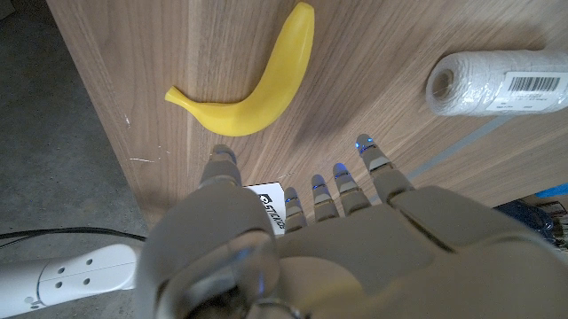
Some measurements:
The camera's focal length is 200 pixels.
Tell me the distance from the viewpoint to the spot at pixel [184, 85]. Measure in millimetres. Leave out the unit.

214

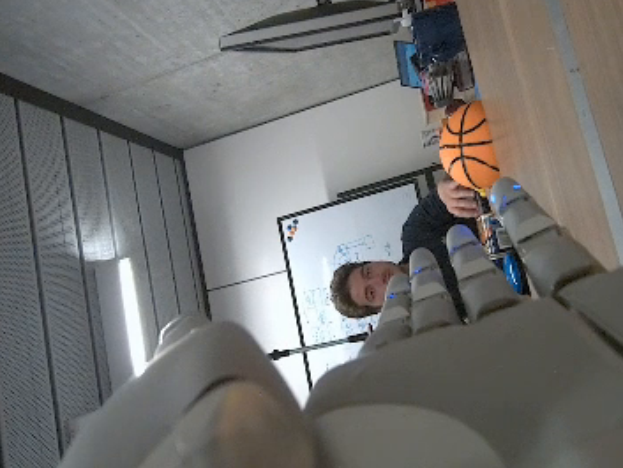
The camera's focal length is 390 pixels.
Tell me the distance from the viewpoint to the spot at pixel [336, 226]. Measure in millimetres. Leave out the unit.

2066

